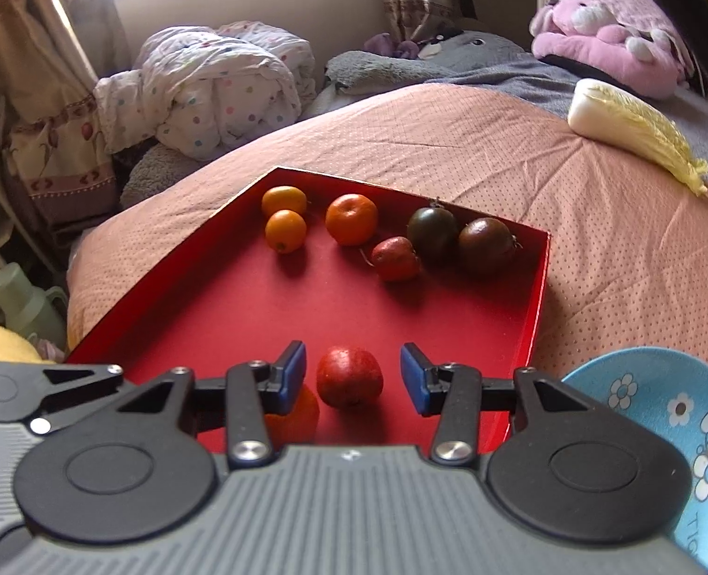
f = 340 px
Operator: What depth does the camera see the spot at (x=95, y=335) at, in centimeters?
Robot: 18.9 centimeters
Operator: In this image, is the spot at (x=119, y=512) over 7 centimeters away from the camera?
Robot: no
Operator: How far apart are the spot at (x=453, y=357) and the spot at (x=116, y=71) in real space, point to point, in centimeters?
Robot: 114.6 centimeters
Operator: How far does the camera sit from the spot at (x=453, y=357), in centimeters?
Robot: 19.7 centimeters
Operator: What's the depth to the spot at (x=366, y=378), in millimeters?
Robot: 166 millimeters
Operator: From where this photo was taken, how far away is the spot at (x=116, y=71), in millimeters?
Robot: 708 millimeters
